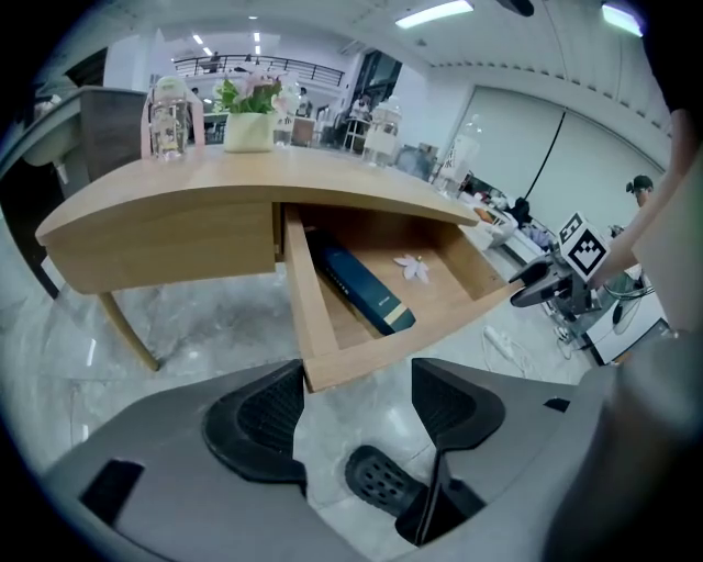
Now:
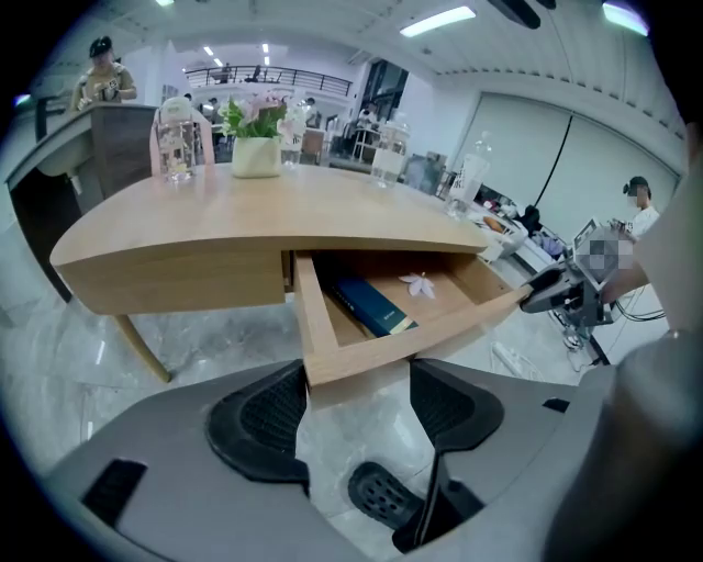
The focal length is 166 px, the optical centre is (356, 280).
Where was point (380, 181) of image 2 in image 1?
[371, 162]
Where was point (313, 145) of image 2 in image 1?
[303, 134]
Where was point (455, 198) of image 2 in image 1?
[446, 177]
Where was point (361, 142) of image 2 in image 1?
[353, 132]
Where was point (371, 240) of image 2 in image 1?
[362, 197]
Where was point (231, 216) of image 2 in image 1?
[223, 175]
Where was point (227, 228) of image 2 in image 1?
[220, 182]
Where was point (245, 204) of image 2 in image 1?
[237, 168]
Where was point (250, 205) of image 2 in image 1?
[243, 169]
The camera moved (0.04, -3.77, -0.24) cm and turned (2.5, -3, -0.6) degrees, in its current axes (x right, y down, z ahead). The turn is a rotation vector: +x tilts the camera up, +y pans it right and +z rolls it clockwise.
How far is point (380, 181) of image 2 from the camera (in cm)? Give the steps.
Match in image 1: (371, 162)
Lens distortion: too large to triangulate
Estimated depth ≈ 41.1 cm
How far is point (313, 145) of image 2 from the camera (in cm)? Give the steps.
Match in image 1: (303, 134)
Lens distortion: too large to triangulate
Estimated depth ≈ 231.3 cm
